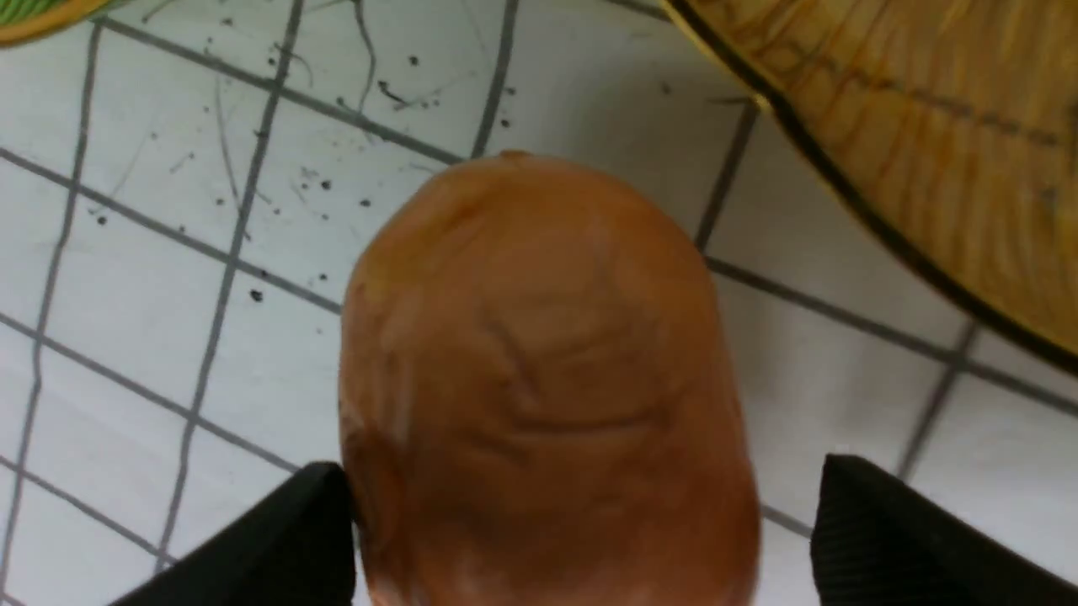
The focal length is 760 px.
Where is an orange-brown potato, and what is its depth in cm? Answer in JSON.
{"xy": [539, 363], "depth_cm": 9.4}
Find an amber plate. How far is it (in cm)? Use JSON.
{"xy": [926, 126], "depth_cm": 12.5}
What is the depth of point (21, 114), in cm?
18.3
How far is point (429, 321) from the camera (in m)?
0.097
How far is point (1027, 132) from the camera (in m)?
0.121
